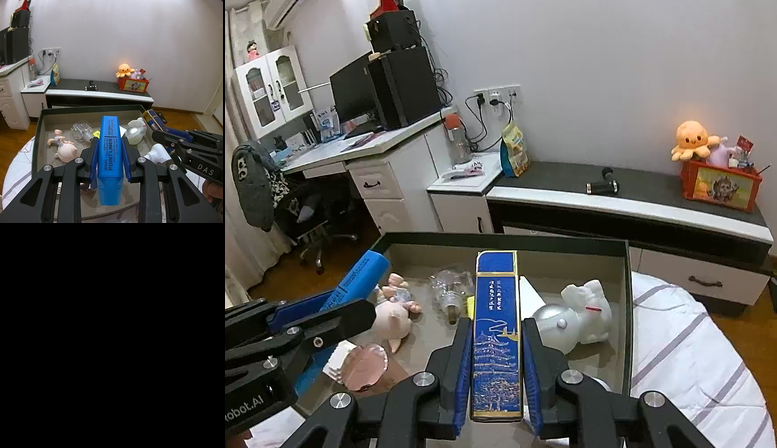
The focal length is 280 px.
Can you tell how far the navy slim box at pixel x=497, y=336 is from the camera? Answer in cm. 10.3 cm
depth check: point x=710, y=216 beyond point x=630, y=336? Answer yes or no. yes
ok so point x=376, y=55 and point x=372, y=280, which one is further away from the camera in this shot point x=376, y=55
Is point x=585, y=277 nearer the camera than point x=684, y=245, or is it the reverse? point x=585, y=277
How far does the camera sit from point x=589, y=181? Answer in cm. 109.5 cm
